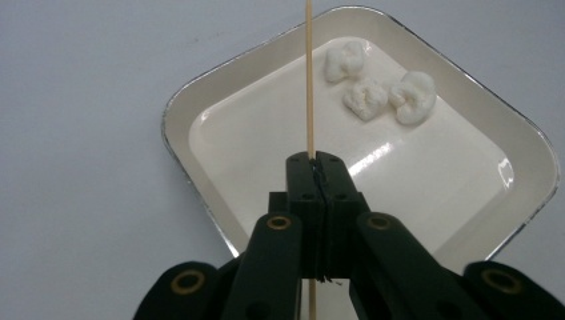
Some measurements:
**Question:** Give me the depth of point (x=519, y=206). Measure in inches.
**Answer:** Approximately 5.2 in.

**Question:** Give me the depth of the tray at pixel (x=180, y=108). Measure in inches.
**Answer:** Approximately 5.9 in.

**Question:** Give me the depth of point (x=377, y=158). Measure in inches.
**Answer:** Approximately 6.0 in.

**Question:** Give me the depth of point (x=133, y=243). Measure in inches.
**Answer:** Approximately 5.3 in.

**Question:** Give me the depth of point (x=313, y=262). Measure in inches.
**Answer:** Approximately 3.1 in.

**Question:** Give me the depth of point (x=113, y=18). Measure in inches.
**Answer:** Approximately 8.0 in.

